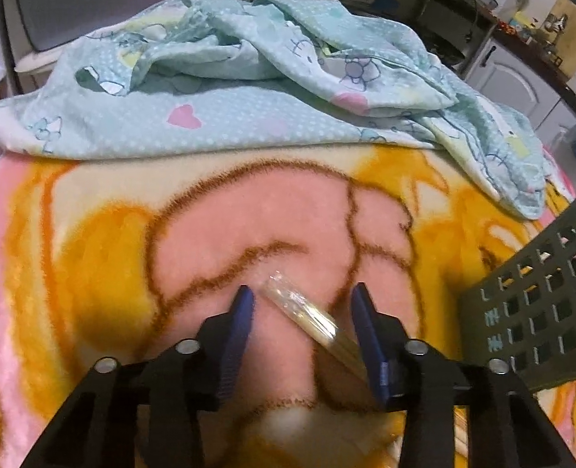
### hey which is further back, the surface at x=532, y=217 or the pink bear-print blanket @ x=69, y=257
surface at x=532, y=217

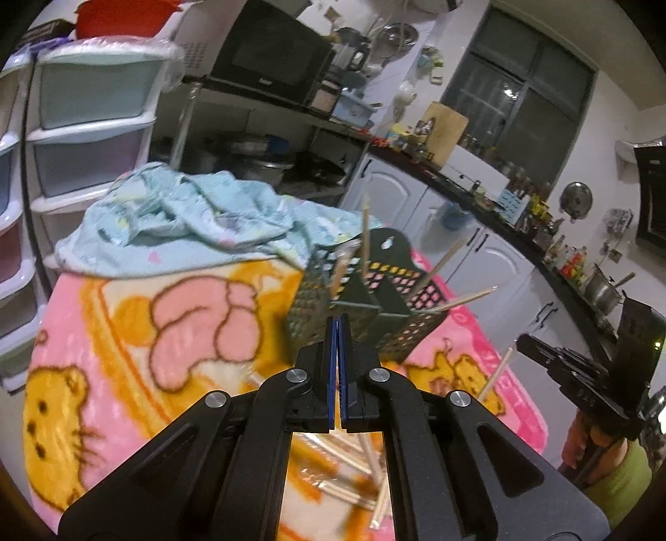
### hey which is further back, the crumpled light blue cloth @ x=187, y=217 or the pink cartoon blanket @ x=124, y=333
crumpled light blue cloth

